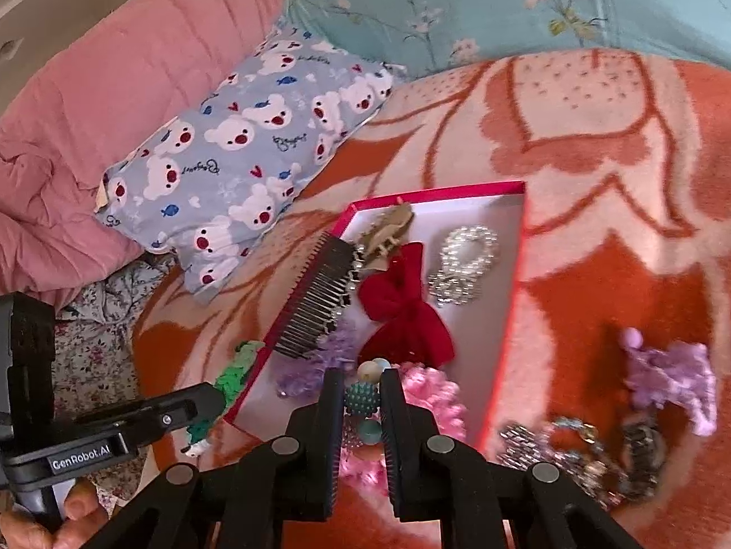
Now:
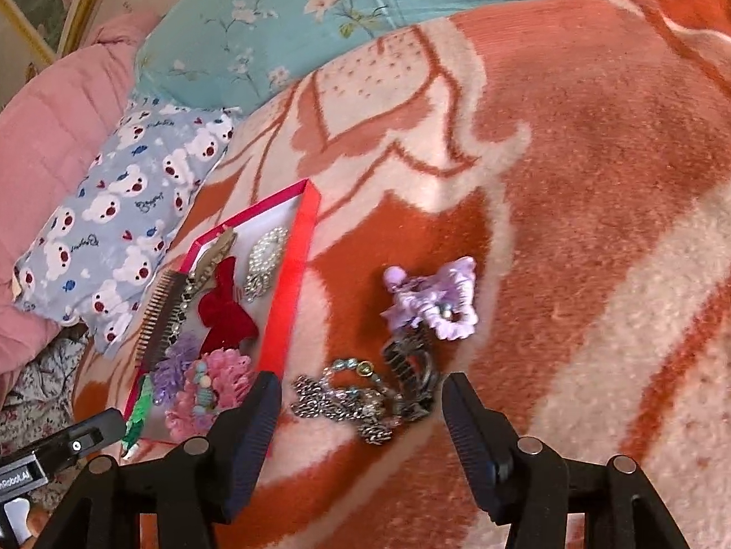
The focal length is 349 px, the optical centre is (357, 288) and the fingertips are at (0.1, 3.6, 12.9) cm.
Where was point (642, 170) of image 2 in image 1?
out of view
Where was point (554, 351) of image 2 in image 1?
out of view
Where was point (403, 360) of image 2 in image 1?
[643, 439]
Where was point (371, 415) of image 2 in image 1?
[590, 487]
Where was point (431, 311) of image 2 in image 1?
[694, 403]
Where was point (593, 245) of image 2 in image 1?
out of view
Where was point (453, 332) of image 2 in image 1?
[702, 428]
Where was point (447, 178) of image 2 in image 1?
[666, 238]
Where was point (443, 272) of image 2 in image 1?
[681, 353]
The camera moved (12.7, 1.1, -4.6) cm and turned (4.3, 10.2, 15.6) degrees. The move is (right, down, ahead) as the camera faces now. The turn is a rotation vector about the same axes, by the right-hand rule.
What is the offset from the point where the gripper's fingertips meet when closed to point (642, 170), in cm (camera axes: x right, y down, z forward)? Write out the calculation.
Same point in image 1: out of view, so can't triangulate
Estimated depth ≈ 16.3 cm
Right of the camera ≈ 18.9 cm
Down from the camera ≈ -7.8 cm
From the fingertips = (right, down, depth) - fingertips = (18.9, -7.8, 16.3) - (0.1, 3.6, 12.9) = (18.8, -11.4, 3.4) cm
Between the fingers? no
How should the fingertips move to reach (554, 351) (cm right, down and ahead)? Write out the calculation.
Same point in image 1: out of view, so can't triangulate
Estimated depth ≈ 14.9 cm
Right of the camera ≈ 9.6 cm
Down from the camera ≈ 3.1 cm
From the fingertips = (right, down, depth) - fingertips = (9.6, 3.1, 14.9) - (0.1, 3.6, 12.9) = (9.5, -0.5, 2.0) cm
Between the fingers? no
